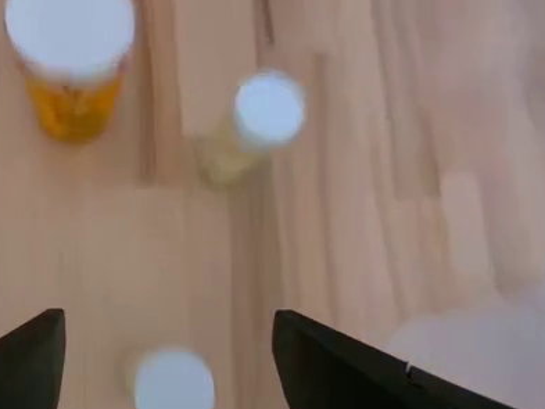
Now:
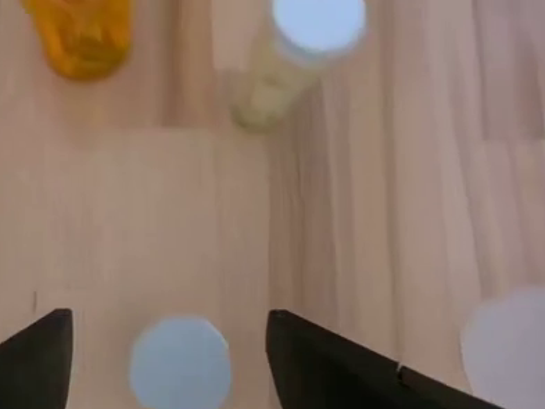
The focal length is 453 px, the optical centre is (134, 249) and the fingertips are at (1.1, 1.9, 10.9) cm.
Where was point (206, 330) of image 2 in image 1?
[185, 351]
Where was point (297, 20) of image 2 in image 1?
[253, 113]
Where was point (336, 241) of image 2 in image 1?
[285, 278]
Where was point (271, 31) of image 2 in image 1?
[233, 118]
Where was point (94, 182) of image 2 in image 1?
[83, 228]
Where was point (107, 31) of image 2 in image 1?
[93, 105]
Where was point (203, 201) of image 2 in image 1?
[176, 246]
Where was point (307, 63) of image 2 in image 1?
[260, 142]
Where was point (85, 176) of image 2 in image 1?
[75, 224]
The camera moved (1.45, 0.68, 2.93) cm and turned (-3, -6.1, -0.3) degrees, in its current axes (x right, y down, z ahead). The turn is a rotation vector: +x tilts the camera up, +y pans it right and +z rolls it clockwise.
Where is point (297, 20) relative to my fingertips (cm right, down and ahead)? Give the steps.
Same point in image 1: (253, 113)
Lens distortion: small
Corrected for the turn = (253, 113) rotated by (3, 6.1, 0.3) degrees = (310, 82)
Parallax in y = 82 - 20 = 62 px
Pixels from centre = 82 - 249 = -167 px
Depth = (focal length * move down - pixels from centre * move ahead) / parallax = (453 * 0.68 - (-167) * 2.93) / 62 = (308.04 - (-489.31)) / 62 = 797.35 / 62 = 12.9 cm
Right of the camera = (x - centre x) * depth / focal length = (297 - 134) * 12.9 / 453 = 4.6 cm
Down from the camera = (y - centre y) * depth / focal length = (20 - 249) * 12.9 / 453 = -6.5 cm
From the fingertips = (right, down, depth) - fingertips = (4.6, -6.5, 12.9) - (1.1, 1.9, 10.9) = (3.5, -8.4, 2.0) cm
Between the fingers? no
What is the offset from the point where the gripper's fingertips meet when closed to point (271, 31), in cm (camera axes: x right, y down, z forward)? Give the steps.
Same point in image 1: (233, 118)
Lens distortion: small
Corrected for the turn = (233, 118) rotated by (3, 6.1, 0.3) degrees = (288, 88)
Parallax in y = 88 - 31 = 57 px
Pixels from centre = 88 - 249 = -161 px
Depth = (focal length * move down - pixels from centre * move ahead) / parallax = (453 * 0.68 - (-161) * 2.93) / 57 = (308.04 - (-471.73)) / 57 = 779.77 / 57 = 13.7 cm
Right of the camera = (x - centre x) * depth / focal length = (271 - 134) * 13.7 / 453 = 4.1 cm
Down from the camera = (y - centre y) * depth / focal length = (31 - 249) * 13.7 / 453 = -6.6 cm
From the fingertips = (right, down, depth) - fingertips = (4.1, -6.6, 13.7) - (1.1, 1.9, 10.9) = (3.0, -8.5, 2.8) cm
Between the fingers? no
